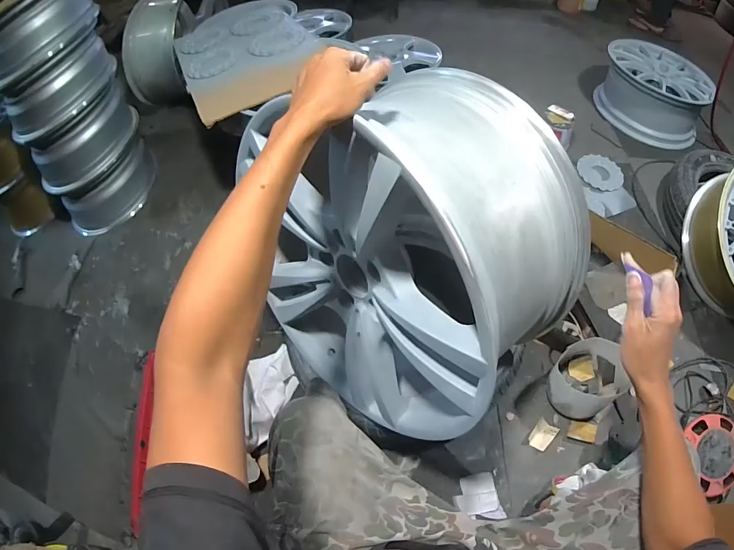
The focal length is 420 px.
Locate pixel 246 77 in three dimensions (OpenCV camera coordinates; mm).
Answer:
(-340, -498, 983)

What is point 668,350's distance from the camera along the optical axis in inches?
14.50

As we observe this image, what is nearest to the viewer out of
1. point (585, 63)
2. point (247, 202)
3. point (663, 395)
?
point (247, 202)

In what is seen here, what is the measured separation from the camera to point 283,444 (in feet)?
1.657

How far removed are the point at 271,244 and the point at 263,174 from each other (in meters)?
0.058

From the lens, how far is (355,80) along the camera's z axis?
387 mm

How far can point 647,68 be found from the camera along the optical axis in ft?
3.992

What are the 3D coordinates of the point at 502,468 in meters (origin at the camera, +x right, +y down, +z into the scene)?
(0.269, 0.428, 0.807)

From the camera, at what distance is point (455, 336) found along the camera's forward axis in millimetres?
467

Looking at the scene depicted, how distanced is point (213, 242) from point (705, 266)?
1107 millimetres

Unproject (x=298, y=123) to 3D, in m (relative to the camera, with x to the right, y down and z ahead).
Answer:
(-0.066, -0.133, 0.359)

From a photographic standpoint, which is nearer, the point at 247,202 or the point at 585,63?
the point at 247,202

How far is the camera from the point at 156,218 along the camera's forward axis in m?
1.359

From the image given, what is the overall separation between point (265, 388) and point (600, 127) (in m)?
1.464

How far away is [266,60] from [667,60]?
157.8 centimetres

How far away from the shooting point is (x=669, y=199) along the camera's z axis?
1.053 meters

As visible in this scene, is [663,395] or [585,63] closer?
[663,395]

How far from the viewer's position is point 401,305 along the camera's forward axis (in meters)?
0.533

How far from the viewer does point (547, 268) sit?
538 mm

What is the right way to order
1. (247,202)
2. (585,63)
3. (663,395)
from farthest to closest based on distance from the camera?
(585,63) → (663,395) → (247,202)

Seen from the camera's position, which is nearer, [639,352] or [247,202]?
[247,202]

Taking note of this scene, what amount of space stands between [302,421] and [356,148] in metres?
0.334

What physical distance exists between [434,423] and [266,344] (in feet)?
1.896
